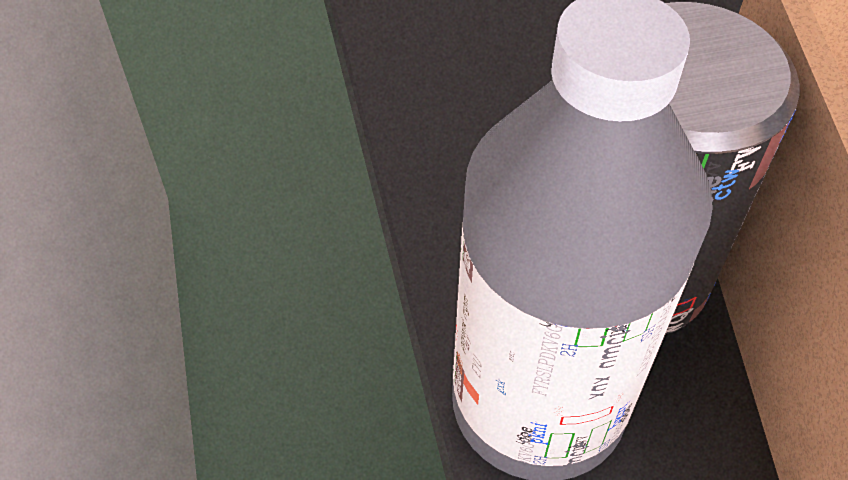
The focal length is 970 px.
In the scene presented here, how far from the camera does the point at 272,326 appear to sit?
110.5 centimetres

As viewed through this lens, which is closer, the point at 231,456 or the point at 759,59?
the point at 759,59

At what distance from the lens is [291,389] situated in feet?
3.476

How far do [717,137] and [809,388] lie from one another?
3.82 inches

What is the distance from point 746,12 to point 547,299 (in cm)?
16.7

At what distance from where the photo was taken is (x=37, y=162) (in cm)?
58.3

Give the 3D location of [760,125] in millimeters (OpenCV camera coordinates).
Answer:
(102, -35, 294)

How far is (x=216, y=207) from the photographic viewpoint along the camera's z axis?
3.941 feet

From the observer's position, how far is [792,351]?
33.8 centimetres

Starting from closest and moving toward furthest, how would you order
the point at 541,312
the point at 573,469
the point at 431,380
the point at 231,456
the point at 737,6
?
1. the point at 541,312
2. the point at 573,469
3. the point at 431,380
4. the point at 737,6
5. the point at 231,456

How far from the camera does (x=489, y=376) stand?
31.0cm

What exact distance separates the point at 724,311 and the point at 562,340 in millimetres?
153

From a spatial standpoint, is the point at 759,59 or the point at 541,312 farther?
the point at 759,59

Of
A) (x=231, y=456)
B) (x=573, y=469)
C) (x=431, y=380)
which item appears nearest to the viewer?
(x=573, y=469)

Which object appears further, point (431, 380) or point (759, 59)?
point (431, 380)

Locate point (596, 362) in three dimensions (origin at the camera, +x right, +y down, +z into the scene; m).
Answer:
(0.050, 0.035, 0.281)

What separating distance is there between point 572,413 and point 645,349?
0.036 metres

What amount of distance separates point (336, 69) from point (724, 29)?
1.057 metres

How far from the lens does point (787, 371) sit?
343 mm

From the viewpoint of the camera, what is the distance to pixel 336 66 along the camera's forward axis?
1342 mm

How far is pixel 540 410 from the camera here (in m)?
0.309

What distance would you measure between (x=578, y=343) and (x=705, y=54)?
0.353ft

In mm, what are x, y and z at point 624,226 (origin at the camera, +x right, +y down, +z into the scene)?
(50, -3, 241)
